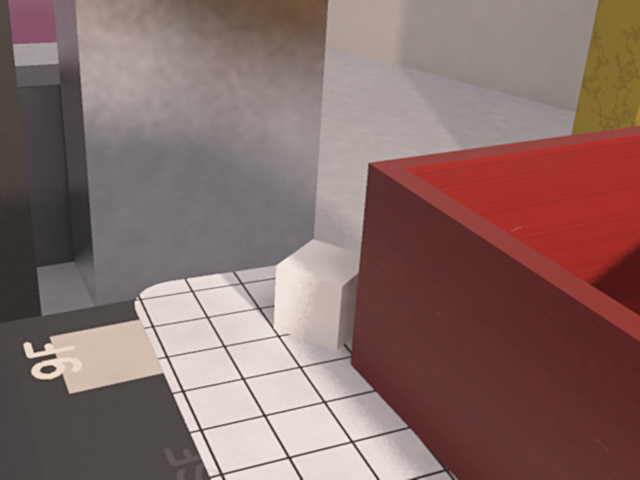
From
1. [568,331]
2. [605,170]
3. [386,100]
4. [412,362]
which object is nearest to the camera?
[568,331]

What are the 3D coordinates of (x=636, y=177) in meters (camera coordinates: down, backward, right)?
(-0.023, -0.302, 0.117)

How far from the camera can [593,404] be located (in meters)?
0.181

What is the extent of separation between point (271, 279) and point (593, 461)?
0.576 ft

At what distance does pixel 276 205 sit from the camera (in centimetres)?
207.9

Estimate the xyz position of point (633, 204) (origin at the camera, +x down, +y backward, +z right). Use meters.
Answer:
(-0.013, -0.308, 0.119)

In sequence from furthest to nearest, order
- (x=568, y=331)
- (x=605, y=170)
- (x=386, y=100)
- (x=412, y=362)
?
(x=386, y=100) > (x=605, y=170) > (x=412, y=362) > (x=568, y=331)

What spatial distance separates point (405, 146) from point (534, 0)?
113.9cm

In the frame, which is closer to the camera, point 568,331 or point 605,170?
point 568,331

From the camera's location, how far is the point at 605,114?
2.092m

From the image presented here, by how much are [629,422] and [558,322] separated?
0.088ft

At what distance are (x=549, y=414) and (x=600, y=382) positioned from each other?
0.021m

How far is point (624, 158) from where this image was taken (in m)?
0.295

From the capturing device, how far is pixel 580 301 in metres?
0.180

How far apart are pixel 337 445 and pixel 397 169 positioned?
0.280 ft

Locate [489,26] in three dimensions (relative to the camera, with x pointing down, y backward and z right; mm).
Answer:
(-1044, -3984, 829)

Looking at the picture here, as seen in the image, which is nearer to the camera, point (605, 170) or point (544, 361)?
point (544, 361)

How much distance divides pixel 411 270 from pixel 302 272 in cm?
5.8

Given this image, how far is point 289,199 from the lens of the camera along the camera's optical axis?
6.852ft

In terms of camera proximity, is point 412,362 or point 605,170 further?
point 605,170

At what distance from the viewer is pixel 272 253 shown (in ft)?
7.007

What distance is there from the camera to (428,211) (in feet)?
0.743

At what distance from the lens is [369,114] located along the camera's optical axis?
358.4cm
